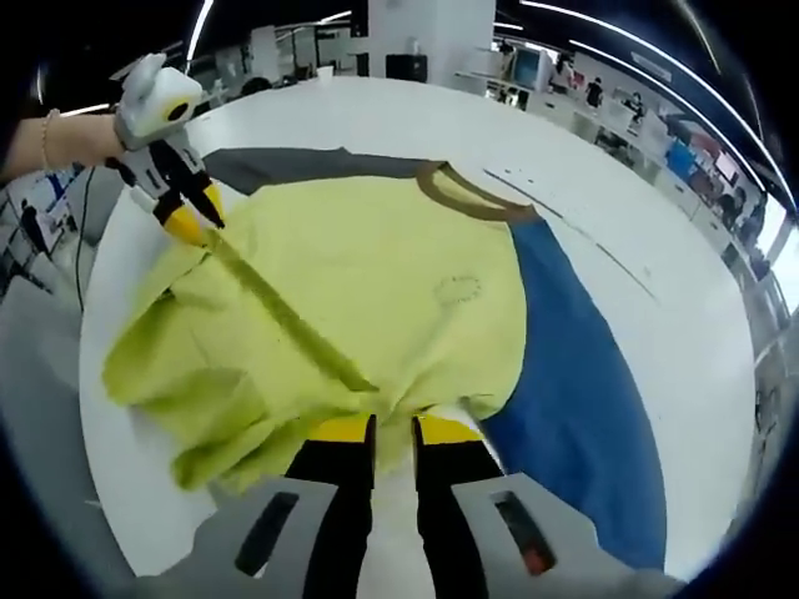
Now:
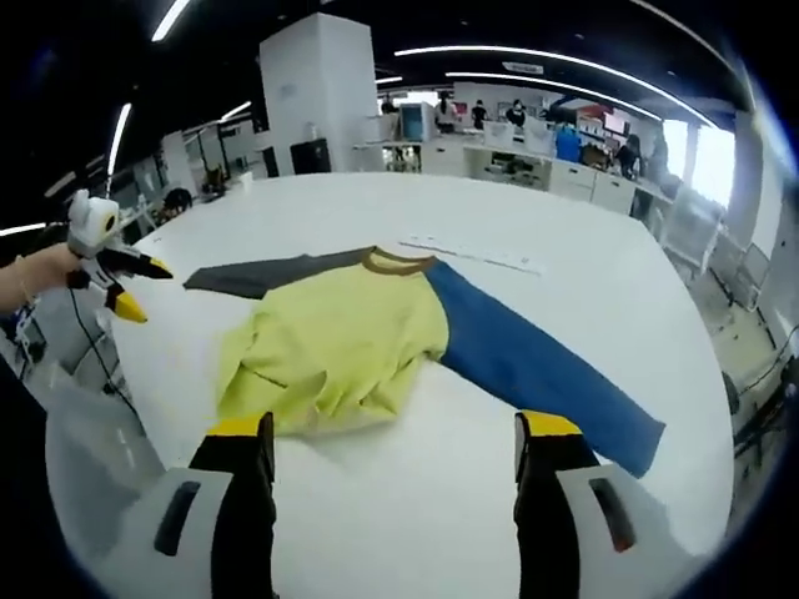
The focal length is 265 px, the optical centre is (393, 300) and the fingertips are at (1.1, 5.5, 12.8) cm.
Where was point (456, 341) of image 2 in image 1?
[527, 385]
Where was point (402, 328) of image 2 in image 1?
[445, 321]
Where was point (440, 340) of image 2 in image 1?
[501, 382]
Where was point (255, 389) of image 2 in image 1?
[172, 341]
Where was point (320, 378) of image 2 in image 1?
[234, 378]
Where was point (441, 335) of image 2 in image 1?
[508, 366]
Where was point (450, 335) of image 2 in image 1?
[522, 367]
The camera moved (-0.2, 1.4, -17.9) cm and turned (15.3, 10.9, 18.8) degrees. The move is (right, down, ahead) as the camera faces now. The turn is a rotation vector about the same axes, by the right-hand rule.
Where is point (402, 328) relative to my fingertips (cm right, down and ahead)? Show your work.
In image 1: (445, 321)
Lens distortion: small
With the camera's turn undone = (445, 321) rotated by (-15.3, -10.9, -18.8) degrees = (412, 383)
Disparity in y = 383 - 328 = 55 px
Pixels from centre = 383 - 300 = 83 px
Depth = (focal length * move down - pixels from centre * move ahead) / disparity = (265 * 1.4 - 83 * (-17.9)) / 55 = (371 - (-1485.7)) / 55 = 1856.7 / 55 = 33.8 cm
Right of the camera = (x - centre x) * depth / focal length = (402 - 393) * 33.8 / 265 = 1.1 cm
Down from the camera = (y - centre y) * depth / focal length = (328 - 300) * 33.8 / 265 = 3.6 cm
Offset = (right, down, depth) - fingertips = (1.1, 3.6, 33.8) - (1.1, 5.5, 12.8) = (0.0, -1.9, 21.0) cm
Between the fingers? no
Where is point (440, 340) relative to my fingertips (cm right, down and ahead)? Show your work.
In image 1: (501, 382)
Lens distortion: small
With the camera's turn undone = (501, 382) rotated by (-15.3, -10.9, -18.8) degrees = (487, 423)
Disparity in y = 423 - 340 = 83 px
Pixels from centre = 423 - 300 = 123 px
Depth = (focal length * move down - pixels from centre * move ahead) / disparity = (265 * 1.4 - 123 * (-17.9)) / 83 = (371 - (-2201.7)) / 83 = 2572.7 / 83 = 31.0 cm
Right of the camera = (x - centre x) * depth / focal length = (440 - 393) * 31.0 / 265 = 5.5 cm
Down from the camera = (y - centre y) * depth / focal length = (340 - 300) * 31.0 / 265 = 4.7 cm
Offset = (right, down, depth) - fingertips = (5.5, 4.7, 31.0) - (1.1, 5.5, 12.8) = (4.4, -0.8, 18.2) cm
Between the fingers? no
